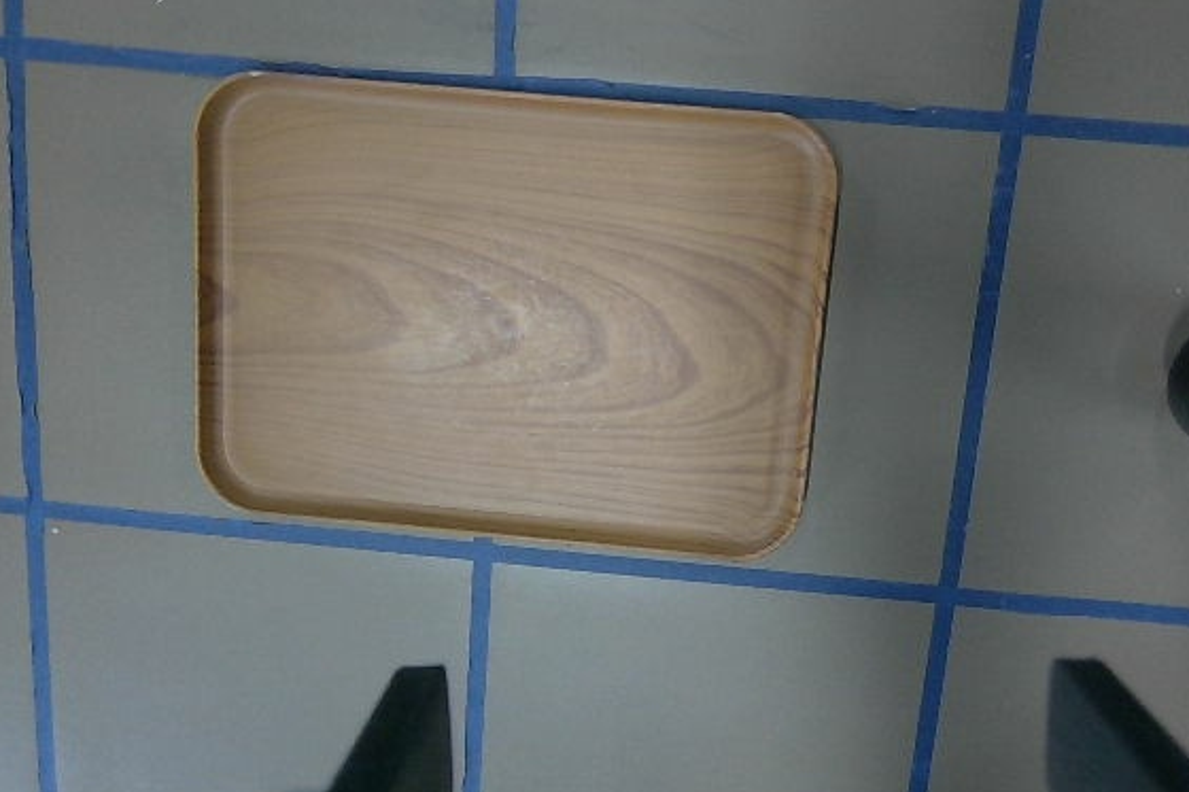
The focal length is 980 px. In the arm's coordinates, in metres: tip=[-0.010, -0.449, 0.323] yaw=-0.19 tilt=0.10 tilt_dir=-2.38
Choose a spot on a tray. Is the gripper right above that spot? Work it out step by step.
Tray: at (521, 315)
Spot straight below the gripper: (730, 327)
Gap right in the picture ≈ -0.103 m
Gap up in the picture ≈ 0.007 m
Picture right, in the arm's axes = (cos(yaw), sin(yaw)) = (cos(-0.19), sin(-0.19)) = (0.982, -0.189)
Picture up, in the arm's axes = (-sin(yaw), cos(yaw)) = (0.189, 0.982)
Move = gap right * picture right + gap up * picture up = -0.103 * (0.982, -0.189) + 0.007 * (0.189, 0.982) = (-0.100, 0.026) m
Goal = tip + move = (-0.010, -0.449) + (-0.100, 0.026) = (-0.110, -0.423) m
Distance to move = sqrt((-0.100)^2 + 0.026^2) = 0.103 m
Lined up (within 0.02 m)? 0.103 >= 0.02, so no
